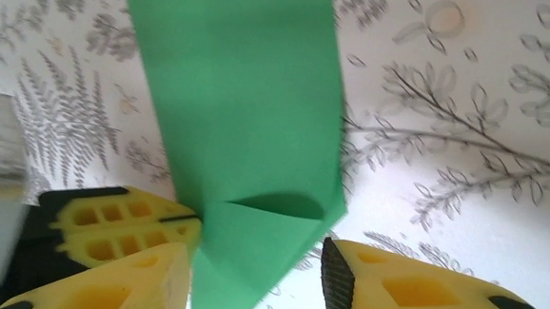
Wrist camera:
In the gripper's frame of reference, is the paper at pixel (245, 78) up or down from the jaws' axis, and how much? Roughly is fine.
Up: 1 in.
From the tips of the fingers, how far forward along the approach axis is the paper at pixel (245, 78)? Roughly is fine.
3 in.
